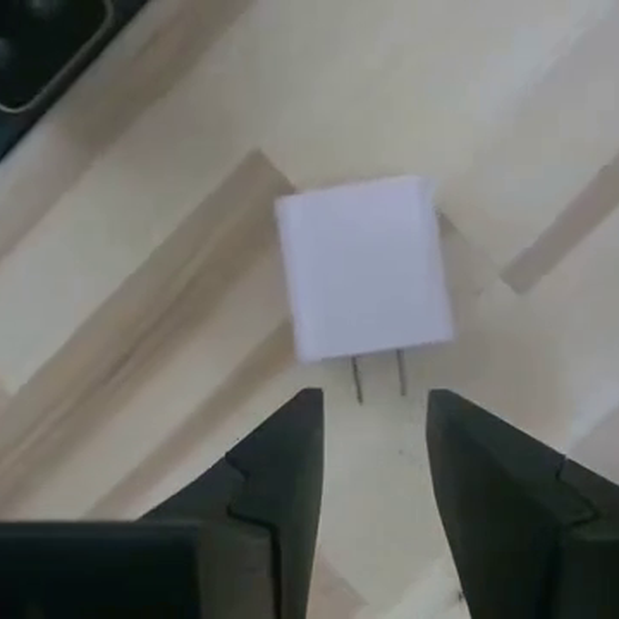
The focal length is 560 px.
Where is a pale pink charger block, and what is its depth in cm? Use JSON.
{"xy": [358, 229], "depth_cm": 14.3}
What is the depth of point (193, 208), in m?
0.170
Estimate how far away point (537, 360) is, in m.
0.166
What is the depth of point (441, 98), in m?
0.163
